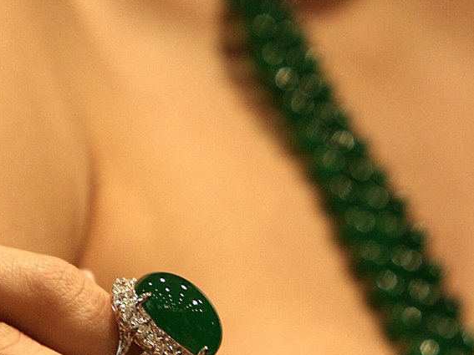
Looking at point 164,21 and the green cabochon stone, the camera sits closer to the green cabochon stone.
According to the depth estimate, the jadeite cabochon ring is 14.3 inches from the camera.
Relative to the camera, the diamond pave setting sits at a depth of 14.3 inches.
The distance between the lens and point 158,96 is 19.5 inches.
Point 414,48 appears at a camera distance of 23.7 inches.
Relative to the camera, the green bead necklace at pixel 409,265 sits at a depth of 20.6 inches.
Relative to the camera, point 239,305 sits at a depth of 18.1 inches.
